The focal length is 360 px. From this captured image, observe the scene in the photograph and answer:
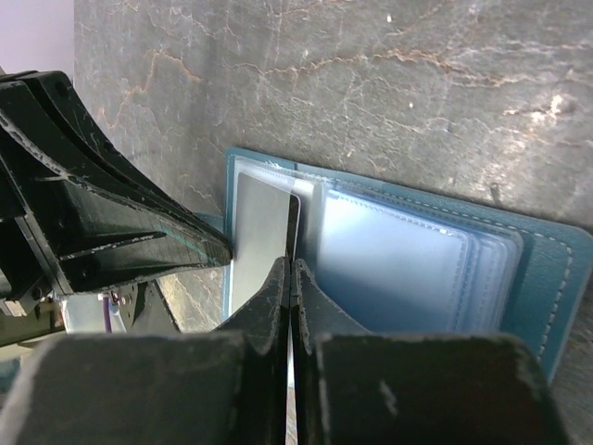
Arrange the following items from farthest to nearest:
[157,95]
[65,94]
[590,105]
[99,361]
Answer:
[157,95] > [65,94] > [590,105] > [99,361]

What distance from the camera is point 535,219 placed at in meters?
0.091

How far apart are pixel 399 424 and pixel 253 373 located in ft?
0.062

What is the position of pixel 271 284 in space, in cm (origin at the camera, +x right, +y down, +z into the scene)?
(-0.7, 1.9, 11.3)

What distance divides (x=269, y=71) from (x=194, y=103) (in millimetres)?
79

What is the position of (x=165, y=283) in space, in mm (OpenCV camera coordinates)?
(-108, 49, 301)

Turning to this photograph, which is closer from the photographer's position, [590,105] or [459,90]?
[590,105]

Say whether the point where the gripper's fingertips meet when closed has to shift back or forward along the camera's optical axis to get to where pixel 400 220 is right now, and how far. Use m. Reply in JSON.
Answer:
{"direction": "back", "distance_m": 0.032}

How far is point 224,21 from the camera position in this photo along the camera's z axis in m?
0.188

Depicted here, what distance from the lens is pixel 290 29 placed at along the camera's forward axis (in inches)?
5.95

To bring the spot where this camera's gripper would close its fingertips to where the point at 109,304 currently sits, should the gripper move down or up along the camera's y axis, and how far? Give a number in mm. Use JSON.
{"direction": "down", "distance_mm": 83}

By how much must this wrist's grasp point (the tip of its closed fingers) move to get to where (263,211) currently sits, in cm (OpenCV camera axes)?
(-1.3, -2.3, 2.3)

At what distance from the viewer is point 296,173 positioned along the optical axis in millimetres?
155

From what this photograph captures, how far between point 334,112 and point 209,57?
105 mm

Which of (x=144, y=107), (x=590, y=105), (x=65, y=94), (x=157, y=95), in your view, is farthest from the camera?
(x=144, y=107)

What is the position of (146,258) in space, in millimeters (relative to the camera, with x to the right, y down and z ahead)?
(-77, 18, 188)

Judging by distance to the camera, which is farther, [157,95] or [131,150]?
[131,150]

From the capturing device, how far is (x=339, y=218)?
138 millimetres

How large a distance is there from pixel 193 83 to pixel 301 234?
0.433ft

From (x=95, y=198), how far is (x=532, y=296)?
0.572 feet

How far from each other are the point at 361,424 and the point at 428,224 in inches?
3.54

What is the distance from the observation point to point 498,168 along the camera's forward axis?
0.096 metres

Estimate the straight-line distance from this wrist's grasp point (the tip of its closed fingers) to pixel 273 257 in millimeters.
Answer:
20

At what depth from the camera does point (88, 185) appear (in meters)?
0.157

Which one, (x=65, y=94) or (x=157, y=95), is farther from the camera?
(x=157, y=95)

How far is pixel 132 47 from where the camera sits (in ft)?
0.974

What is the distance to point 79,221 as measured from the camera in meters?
0.175
